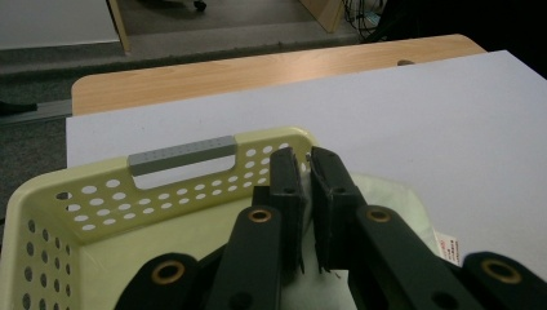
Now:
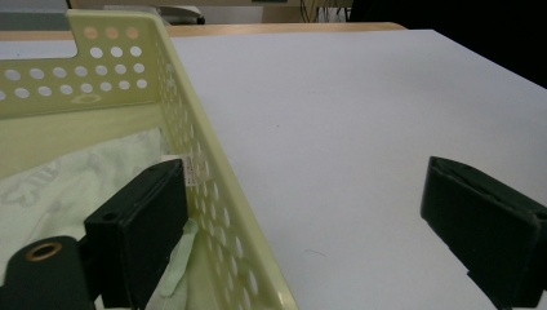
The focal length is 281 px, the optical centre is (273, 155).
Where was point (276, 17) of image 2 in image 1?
out of view
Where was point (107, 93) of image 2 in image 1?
[246, 188]
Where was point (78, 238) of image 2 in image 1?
out of view
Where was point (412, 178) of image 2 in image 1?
hidden
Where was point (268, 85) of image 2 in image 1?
[373, 154]
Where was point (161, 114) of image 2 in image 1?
hidden
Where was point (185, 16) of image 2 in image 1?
out of view
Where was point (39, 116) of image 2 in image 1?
[191, 214]
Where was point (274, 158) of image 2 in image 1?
hidden
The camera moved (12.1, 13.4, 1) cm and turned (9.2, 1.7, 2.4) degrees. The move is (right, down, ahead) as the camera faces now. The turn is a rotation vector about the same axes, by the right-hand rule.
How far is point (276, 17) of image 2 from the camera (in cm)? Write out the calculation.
Match in image 1: out of view, so can't triangulate
Estimated depth ≈ 188.9 cm
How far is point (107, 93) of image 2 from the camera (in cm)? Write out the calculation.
Match in image 1: (246, 188)
Lens distortion: small
Corrected for the turn = (246, 188) rotated by (-9.2, -1.7, -2.4) degrees = (239, 237)
Disparity in y = 237 − 93 = 144 px
Pixels from centre = 237 − 155 = 82 px
Depth = (focal length × move down − pixels from centre × move ahead) ÷ disparity = (281 × 13.4 − 82 × 1) ÷ 144 = (3765.4 − 82) ÷ 144 = 3683.4 ÷ 144 = 25.6 cm
